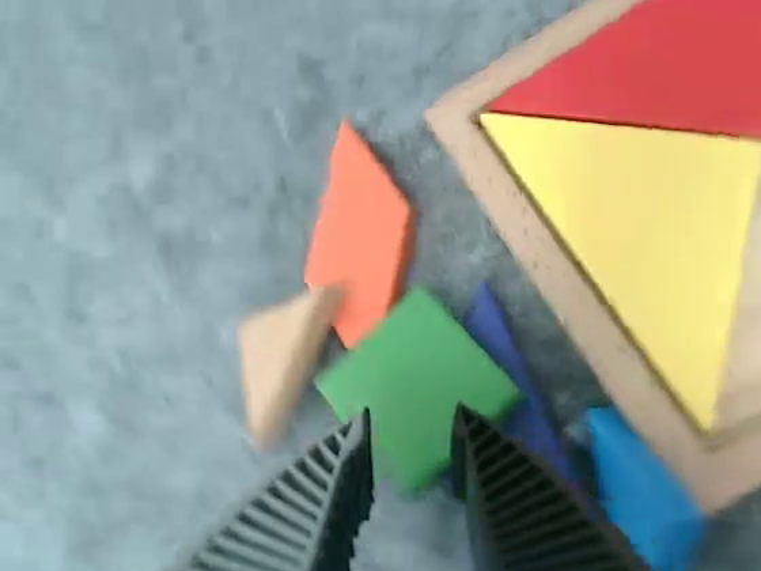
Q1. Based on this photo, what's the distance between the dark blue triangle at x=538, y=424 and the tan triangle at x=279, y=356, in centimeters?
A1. 6.8 cm.

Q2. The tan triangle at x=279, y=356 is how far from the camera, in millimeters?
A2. 158 mm.

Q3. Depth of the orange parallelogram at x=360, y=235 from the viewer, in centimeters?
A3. 15.8 cm.

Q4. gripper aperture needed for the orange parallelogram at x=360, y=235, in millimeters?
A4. 27 mm.

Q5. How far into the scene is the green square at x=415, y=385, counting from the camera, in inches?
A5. 5.4 in.

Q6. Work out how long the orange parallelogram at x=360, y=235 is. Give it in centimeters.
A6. 4.8 cm.

